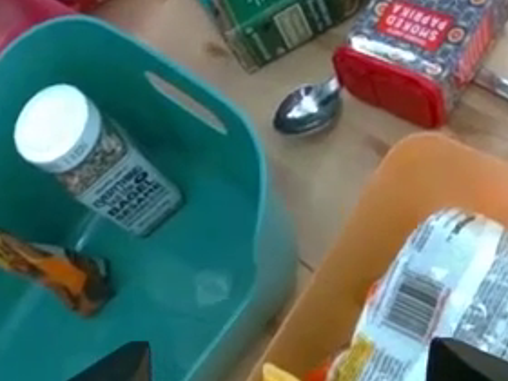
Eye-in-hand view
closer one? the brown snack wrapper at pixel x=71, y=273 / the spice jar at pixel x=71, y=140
the spice jar
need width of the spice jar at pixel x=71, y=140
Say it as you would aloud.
forty-one millimetres
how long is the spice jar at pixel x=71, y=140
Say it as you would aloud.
one hundred two millimetres
